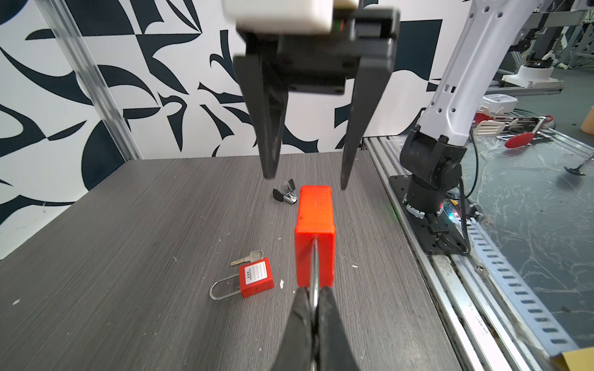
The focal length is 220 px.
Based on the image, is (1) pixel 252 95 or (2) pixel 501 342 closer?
(1) pixel 252 95

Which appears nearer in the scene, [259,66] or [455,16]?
[259,66]

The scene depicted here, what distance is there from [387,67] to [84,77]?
78.5 cm

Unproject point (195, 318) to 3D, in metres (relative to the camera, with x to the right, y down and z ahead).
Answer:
(-0.134, 0.166, 0.311)

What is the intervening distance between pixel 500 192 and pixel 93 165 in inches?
38.88

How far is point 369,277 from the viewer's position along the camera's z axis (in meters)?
0.33

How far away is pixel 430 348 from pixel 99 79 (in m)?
0.89

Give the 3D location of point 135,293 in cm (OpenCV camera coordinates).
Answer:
(-23.7, 14.9, 34.9)

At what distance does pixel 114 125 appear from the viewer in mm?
667

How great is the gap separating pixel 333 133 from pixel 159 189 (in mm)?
485

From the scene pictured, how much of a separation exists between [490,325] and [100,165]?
89.6 cm

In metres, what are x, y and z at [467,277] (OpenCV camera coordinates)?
(0.252, 0.127, 0.312)

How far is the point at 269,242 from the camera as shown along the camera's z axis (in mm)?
399

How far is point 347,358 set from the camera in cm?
6.2

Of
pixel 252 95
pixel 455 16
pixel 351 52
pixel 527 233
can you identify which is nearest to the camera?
pixel 351 52

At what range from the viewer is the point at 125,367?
27.8 cm

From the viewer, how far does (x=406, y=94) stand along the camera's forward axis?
0.60m

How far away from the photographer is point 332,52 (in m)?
0.12

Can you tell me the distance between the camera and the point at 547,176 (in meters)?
0.46

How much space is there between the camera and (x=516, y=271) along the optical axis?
1.007 ft

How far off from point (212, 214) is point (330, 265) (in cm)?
40.4

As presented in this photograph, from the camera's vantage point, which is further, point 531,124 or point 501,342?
point 531,124

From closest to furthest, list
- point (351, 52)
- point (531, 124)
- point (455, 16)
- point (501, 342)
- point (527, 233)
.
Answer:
point (351, 52) < point (501, 342) < point (527, 233) < point (455, 16) < point (531, 124)
